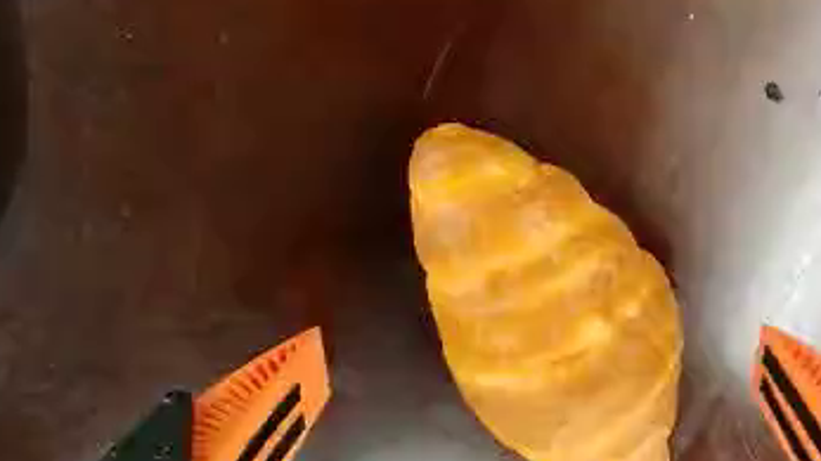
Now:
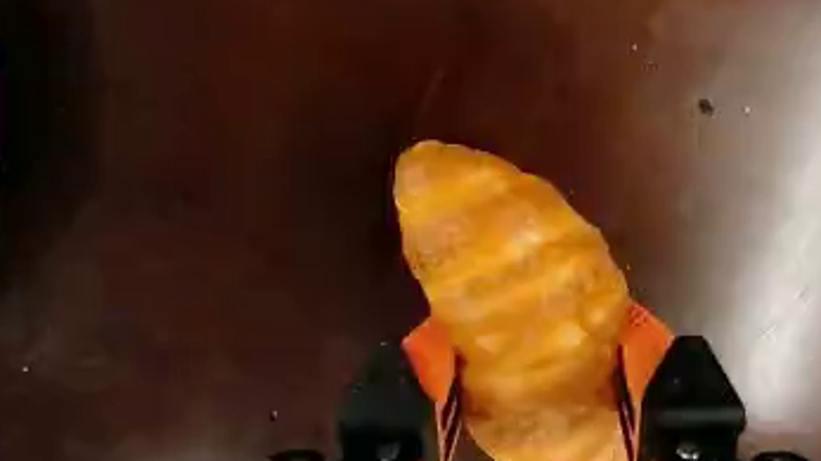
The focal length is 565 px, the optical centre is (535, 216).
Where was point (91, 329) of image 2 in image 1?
[33, 353]
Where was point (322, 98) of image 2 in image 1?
[299, 79]
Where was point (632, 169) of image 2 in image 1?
[676, 167]
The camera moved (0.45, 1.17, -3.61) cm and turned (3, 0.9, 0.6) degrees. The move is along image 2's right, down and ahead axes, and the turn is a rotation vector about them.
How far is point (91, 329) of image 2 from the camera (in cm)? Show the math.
Match in image 1: (33, 353)
Lens distortion: small
Corrected for the turn = (33, 353) rotated by (-3, -0.9, -0.6) degrees = (11, 392)
Shift in x = 11 − 91 = -80 px
Pixels from centre = 11 − 535 = -524 px
Depth = (focal length × move right − pixels from centre × move ahead) / shift = (565 × 0.45 − (-524) × (-3.61)) / (-80) = (254.25 − 1891.64) / (-80) = -1637.39 / (-80) = 20.5 cm
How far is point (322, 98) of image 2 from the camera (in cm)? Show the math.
Match in image 1: (299, 79)
Lens distortion: small
Corrected for the turn = (299, 79) rotated by (-3, -0.9, -0.6) degrees = (290, 112)
Shift in x = 290 − 322 = -32 px
Pixels from centre = 290 − 535 = -245 px
Depth = (focal length × move right − pixels from centre × move ahead) / shift = (565 × 0.45 − (-245) × (-3.61)) / (-32) = (254.25 − 884.45) / (-32) = -630.2 / (-32) = 19.7 cm
